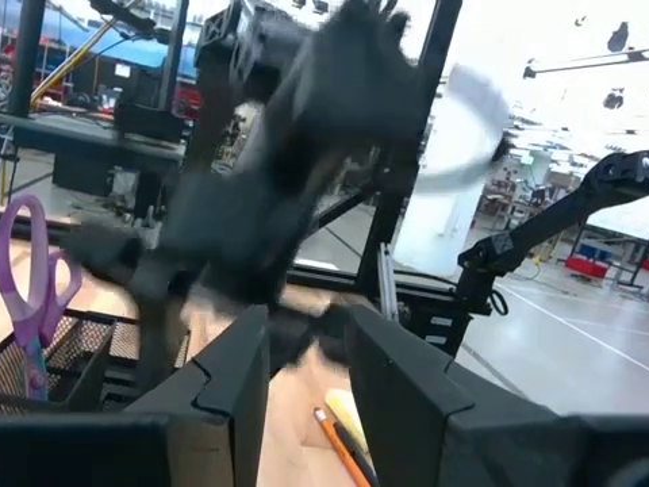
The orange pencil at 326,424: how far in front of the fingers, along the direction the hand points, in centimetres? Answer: 18.9 cm
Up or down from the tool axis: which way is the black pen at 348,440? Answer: down
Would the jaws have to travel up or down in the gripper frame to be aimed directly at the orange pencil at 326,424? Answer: down
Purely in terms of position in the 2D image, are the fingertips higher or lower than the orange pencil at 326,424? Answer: higher
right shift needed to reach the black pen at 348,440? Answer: yes
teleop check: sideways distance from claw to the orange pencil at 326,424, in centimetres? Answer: 3.6 cm to the right
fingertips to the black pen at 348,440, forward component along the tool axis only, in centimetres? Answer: 17.6 cm
